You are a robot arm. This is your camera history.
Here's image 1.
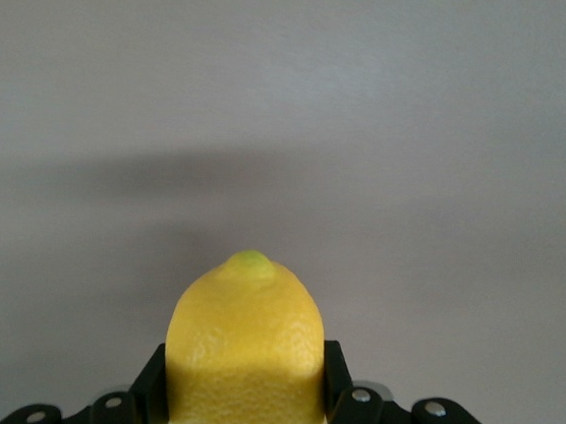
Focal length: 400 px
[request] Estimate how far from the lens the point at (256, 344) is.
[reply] 13.8 centimeters
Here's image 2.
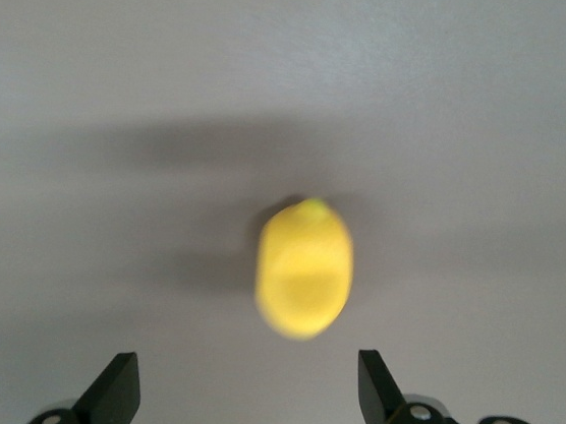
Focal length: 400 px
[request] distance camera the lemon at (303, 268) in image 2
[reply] 23.3 centimeters
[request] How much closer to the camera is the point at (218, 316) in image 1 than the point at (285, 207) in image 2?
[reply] 12.7 centimeters
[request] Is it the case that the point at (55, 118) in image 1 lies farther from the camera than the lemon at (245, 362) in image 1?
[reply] Yes
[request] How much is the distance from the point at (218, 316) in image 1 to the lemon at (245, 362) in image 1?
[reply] 1.9 centimeters
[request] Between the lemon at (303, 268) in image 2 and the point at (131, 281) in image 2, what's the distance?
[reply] 13.4 centimeters
